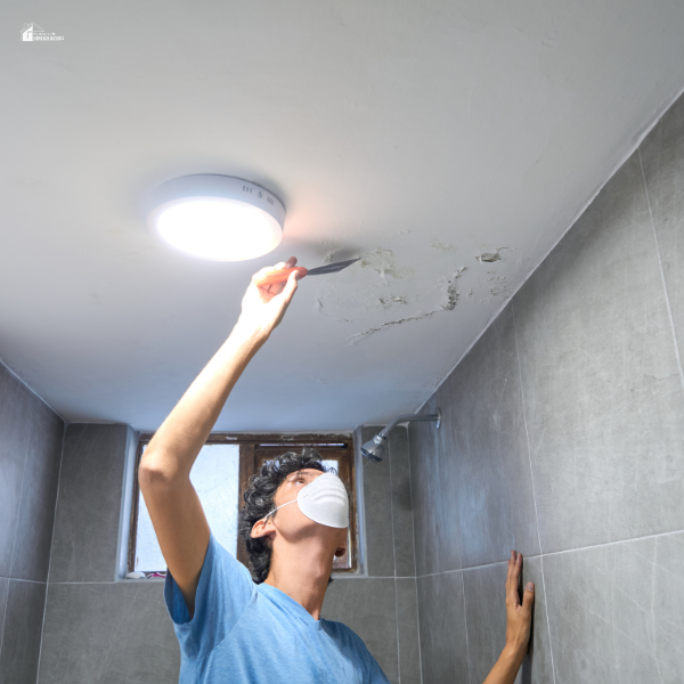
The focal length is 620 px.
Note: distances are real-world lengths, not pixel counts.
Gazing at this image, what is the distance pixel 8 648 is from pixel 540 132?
2.32 metres

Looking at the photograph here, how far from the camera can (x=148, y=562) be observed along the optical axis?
277cm

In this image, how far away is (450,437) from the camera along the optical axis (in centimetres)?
218

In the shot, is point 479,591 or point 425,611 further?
point 425,611

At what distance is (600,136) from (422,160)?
0.30 m

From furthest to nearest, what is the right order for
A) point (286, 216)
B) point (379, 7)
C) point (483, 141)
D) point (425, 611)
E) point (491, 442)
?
point (425, 611)
point (491, 442)
point (286, 216)
point (483, 141)
point (379, 7)

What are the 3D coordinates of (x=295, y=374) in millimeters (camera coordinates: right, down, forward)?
(-164, 116, 2197)

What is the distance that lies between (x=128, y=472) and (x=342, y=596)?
1.10 m

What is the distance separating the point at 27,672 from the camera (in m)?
2.32

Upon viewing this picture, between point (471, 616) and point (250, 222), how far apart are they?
4.61 ft

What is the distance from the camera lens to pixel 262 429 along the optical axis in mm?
2932

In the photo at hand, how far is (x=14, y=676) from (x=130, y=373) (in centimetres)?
116

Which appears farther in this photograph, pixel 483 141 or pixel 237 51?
pixel 483 141

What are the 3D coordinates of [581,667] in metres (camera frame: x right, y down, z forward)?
(0.47, 0.64, 1.21)

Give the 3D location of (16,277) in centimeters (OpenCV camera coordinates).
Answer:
(-77, -15, 146)

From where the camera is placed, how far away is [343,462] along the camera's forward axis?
3.01 meters

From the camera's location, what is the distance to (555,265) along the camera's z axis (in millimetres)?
1379

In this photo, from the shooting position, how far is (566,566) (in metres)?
1.29

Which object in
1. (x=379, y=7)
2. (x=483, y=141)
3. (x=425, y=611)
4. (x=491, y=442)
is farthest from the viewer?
(x=425, y=611)

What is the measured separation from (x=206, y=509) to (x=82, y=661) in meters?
0.76

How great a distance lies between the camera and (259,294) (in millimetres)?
1171

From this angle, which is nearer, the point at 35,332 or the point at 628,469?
the point at 628,469

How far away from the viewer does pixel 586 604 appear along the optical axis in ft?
3.93
